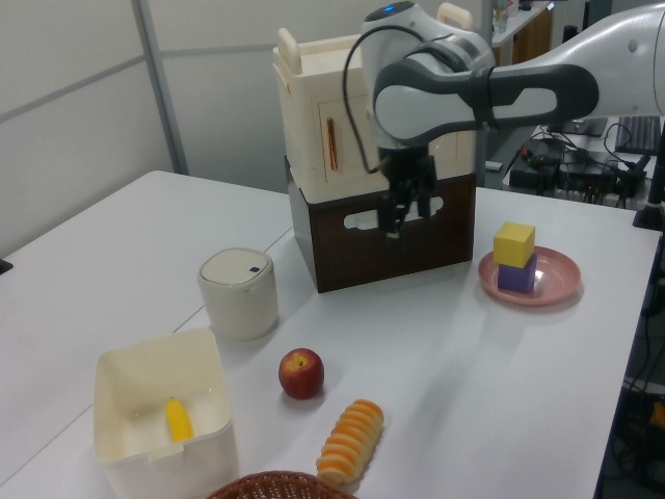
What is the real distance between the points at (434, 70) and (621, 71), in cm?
19.5
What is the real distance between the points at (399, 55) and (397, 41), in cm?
1.8
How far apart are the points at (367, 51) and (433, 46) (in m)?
0.10
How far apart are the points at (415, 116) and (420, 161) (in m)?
0.19
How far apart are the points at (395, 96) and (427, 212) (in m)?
0.34
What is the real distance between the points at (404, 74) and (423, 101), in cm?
3.8
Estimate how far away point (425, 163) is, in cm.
91.8
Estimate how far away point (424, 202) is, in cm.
102.2
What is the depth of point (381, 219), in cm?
93.9
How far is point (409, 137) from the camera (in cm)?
75.0
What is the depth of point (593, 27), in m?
0.65
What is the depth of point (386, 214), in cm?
92.4
